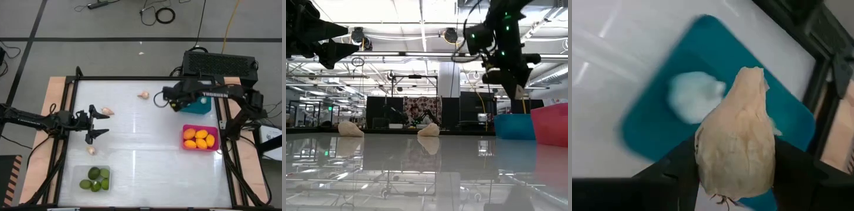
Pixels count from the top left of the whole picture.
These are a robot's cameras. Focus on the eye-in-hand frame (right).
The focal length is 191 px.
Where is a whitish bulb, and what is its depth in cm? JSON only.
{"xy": [696, 96], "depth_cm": 17.8}
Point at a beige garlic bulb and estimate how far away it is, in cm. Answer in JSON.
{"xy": [736, 140], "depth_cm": 8.0}
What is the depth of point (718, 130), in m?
0.08
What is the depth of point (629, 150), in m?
0.20
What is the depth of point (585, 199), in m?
0.04
